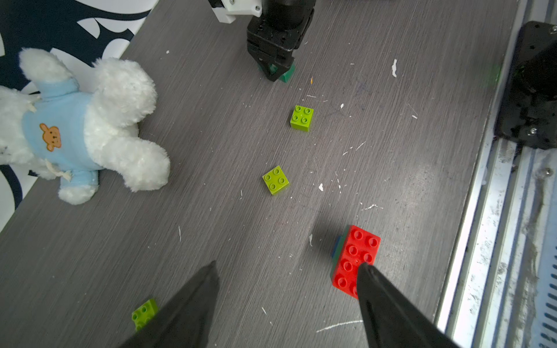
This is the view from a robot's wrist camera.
Prompt: If image x increased to the left instead, would the x of the red block at (360,247) minus the x of the teddy bear be positive or negative?
[A] negative
[B] positive
Response: A

Prompt: Suppose the gripper picks items starting from the bottom of the frame and working up. Which of the teddy bear or the red block at (360,247) does it pick first?
[A] the teddy bear
[B] the red block
Response: B

Prompt: After a 180-degree roll of the camera about its lens axis, is the red block at (360,247) pictured to the left or right of the small lime brick at (275,179)?
[A] right
[B] left
Response: B

Prompt: Looking from the camera, where would a wedge on the small lime brick at (275,179) stop it from drifting sideways into the teddy bear, right or left?
[A] left
[B] right
Response: A

Prompt: Would a line sliding down from the top of the photo reach the red block at (360,247) before the small lime brick at (275,179)?
[A] no
[B] yes
Response: A

